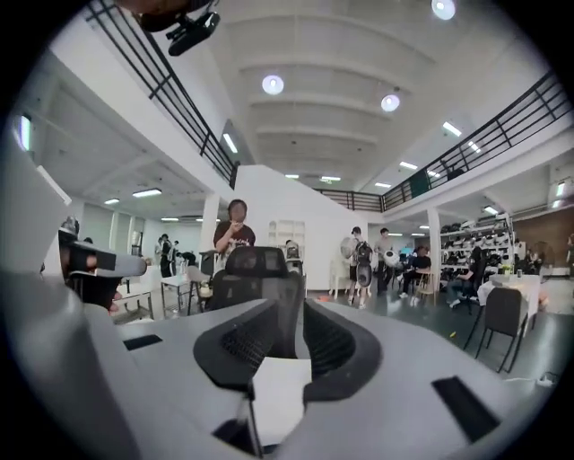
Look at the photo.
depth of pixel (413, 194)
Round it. 3.48 m, roughly.
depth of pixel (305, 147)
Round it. 5.69 m, roughly.
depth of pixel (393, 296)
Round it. 2.90 m, roughly.
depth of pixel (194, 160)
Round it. 2.03 m, roughly.
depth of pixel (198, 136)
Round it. 2.13 m, roughly.
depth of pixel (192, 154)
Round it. 1.96 m, roughly.
